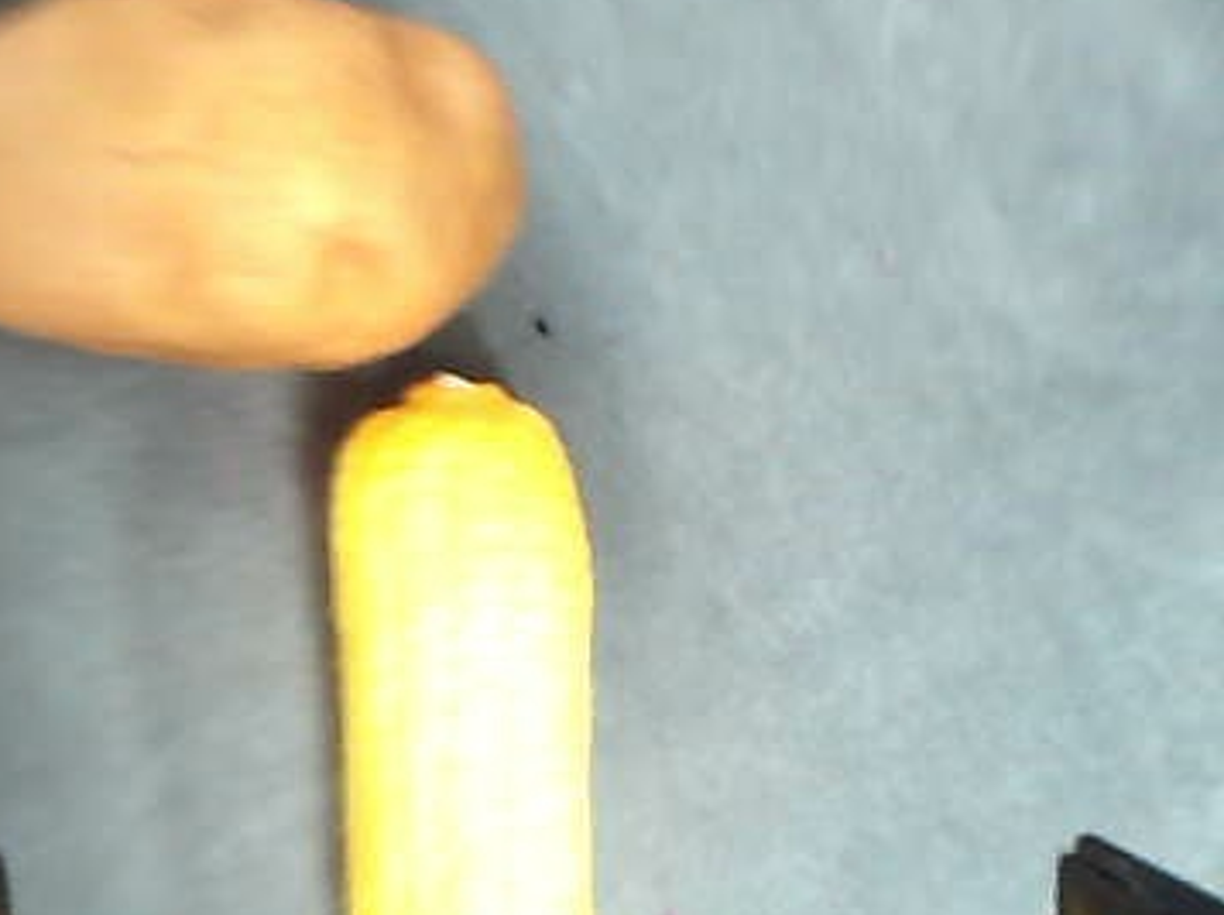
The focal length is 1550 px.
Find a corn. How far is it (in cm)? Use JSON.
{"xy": [464, 789], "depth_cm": 23.9}
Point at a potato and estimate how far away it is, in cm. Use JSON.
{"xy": [200, 169], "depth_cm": 22.0}
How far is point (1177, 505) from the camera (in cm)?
31.5
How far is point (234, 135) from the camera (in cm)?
22.1
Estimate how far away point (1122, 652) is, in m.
0.310
